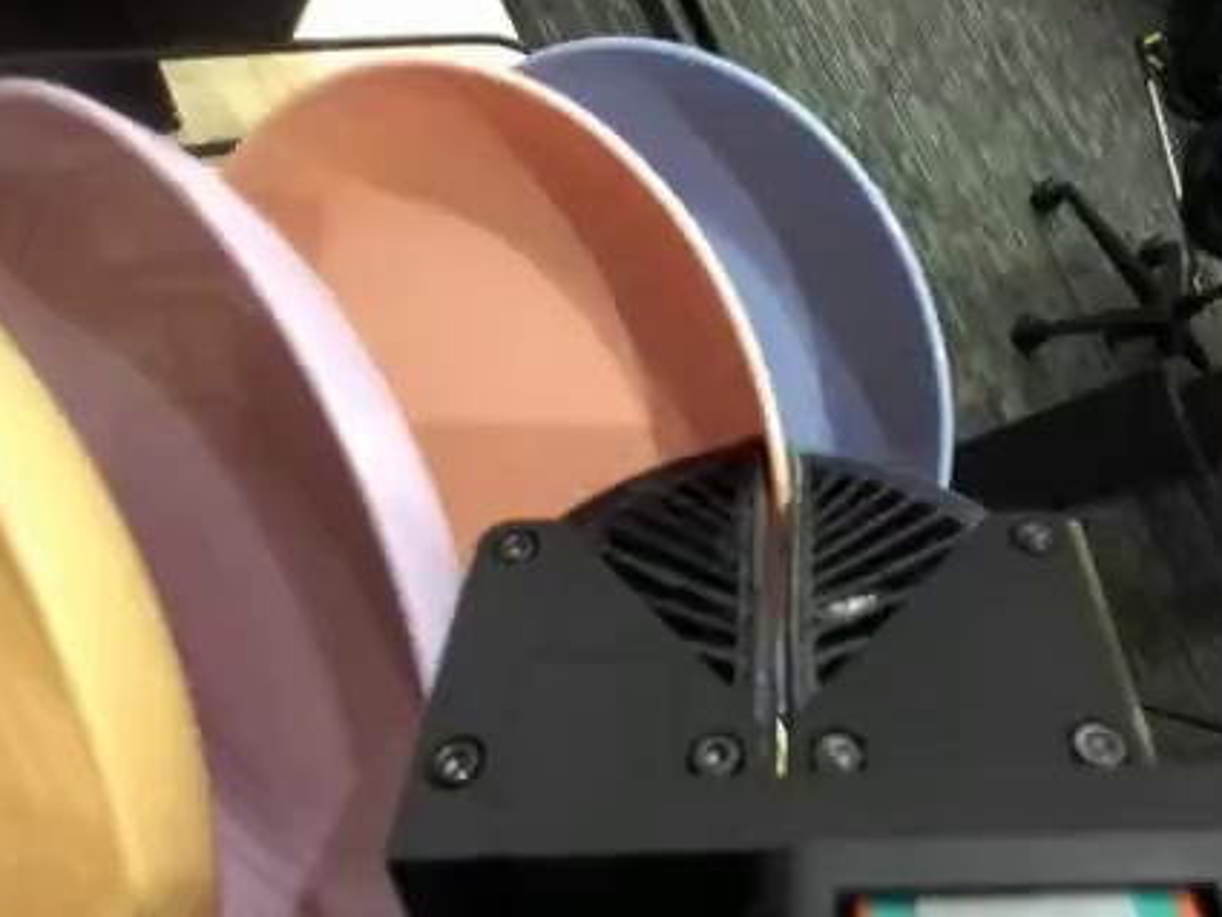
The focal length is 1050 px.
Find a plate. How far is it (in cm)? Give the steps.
Location: (774, 188)
Endpoints: (634, 38), (948, 474)
Apparent size = √((948 - 634)² + (474 - 38)²) = 537 px
True size ≈ 12.5 cm
Distance = focal length × true size / apparent size = 1050 × 12.5 / 537 = 24.4 cm
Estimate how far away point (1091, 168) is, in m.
2.59
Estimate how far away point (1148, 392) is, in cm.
136.6
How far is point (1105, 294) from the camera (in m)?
2.43
